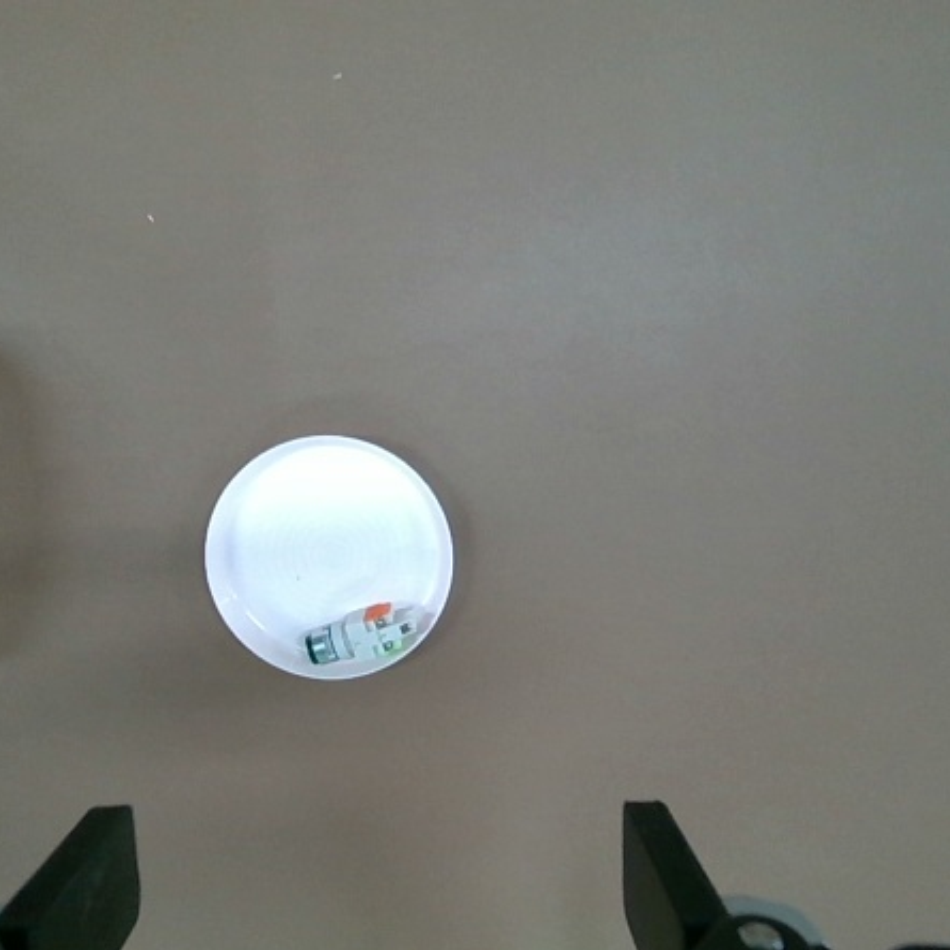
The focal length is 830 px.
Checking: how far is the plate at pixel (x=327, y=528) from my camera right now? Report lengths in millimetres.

622 mm from the camera.

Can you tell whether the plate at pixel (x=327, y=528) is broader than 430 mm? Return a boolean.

False

